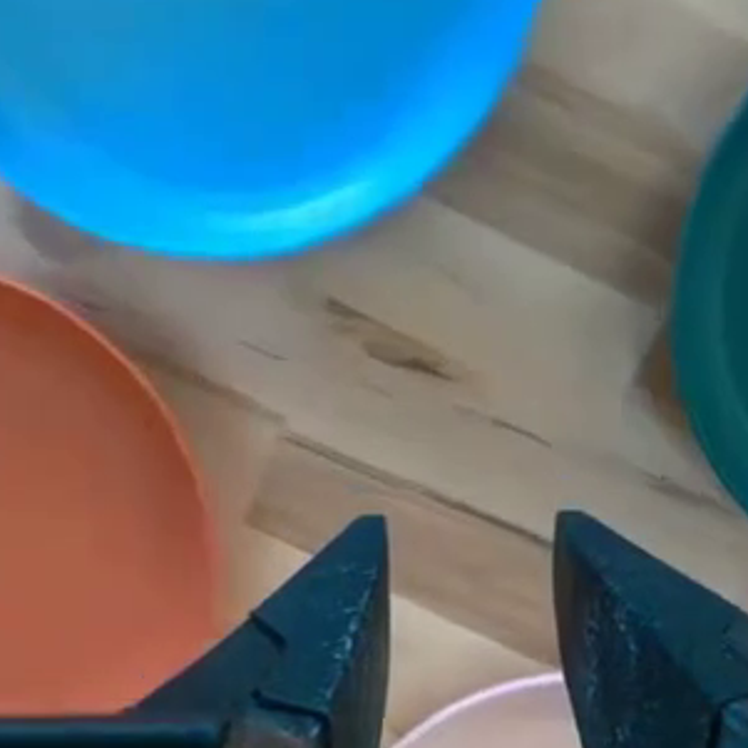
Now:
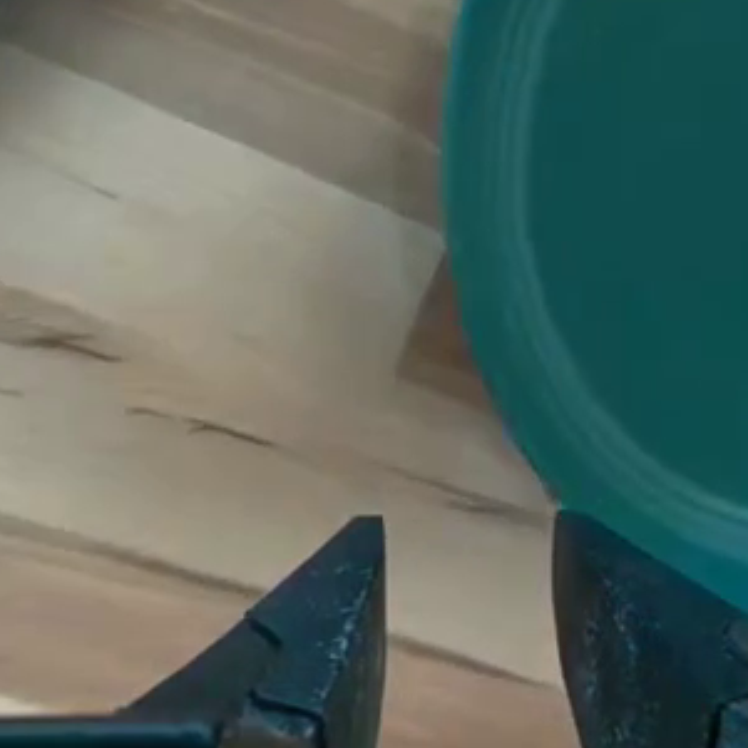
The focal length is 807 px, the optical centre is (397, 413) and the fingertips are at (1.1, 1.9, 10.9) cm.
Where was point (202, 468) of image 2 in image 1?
[492, 447]
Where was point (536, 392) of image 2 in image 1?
[713, 415]
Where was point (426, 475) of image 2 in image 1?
[634, 463]
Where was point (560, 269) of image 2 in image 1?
[737, 338]
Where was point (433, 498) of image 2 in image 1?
[636, 478]
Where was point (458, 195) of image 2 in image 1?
[681, 290]
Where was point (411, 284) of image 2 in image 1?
[639, 341]
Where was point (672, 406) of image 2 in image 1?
out of view
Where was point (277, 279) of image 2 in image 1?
[555, 333]
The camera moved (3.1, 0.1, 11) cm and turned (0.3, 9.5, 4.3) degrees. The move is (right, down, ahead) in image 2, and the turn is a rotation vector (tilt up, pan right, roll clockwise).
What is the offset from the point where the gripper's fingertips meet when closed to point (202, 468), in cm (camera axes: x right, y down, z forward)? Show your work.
In image 1: (492, 447)
Lens distortion: small
Corrected for the turn = (492, 447) rotated by (-0.3, -9.5, -4.3) degrees = (360, 449)
Disparity in x = 360 − 202 = 158 px
Pixels from centre = 360 − 397 = -37 px
Depth = (focal length × move right − pixels from centre × move ahead) / disparity = (807 × 3.1 − (-37) × 11) / 158 = (2501.7 − (-407)) / 158 = 2908.7 / 158 = 18.4 cm
Right of the camera = (x − centre x) × depth / focal length = (202 − 397) × 18.4 / 807 = -4.4 cm
Down from the camera = (y − centre y) × depth / focal length = (468 − 413) × 18.4 / 807 = 1.3 cm
Offset = (right, down, depth) − fingertips = (-4.4, 1.3, 18.4) − (1.1, 1.9, 10.9) = (-5.5, -0.6, 7.5) cm
Would closing now pinch that exact spot? no
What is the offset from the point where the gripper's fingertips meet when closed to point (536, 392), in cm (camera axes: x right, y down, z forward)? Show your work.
In image 1: (713, 415)
Lens distortion: small, but the shift is too small to rely on once the turn is undone
Depth ≈ 17.4 cm
Right of the camera = (x − centre x) × depth / focal length = (536 − 397) × 17.4 / 807 = 3.0 cm
Down from the camera = (y − centre y) × depth / focal length = (392 − 413) × 17.4 / 807 = -0.5 cm
Offset = (right, down, depth) − fingertips = (3.0, -0.5, 17.4) − (1.1, 1.9, 10.9) = (1.9, -2.4, 6.5) cm
Would closing now pinch that exact spot? no
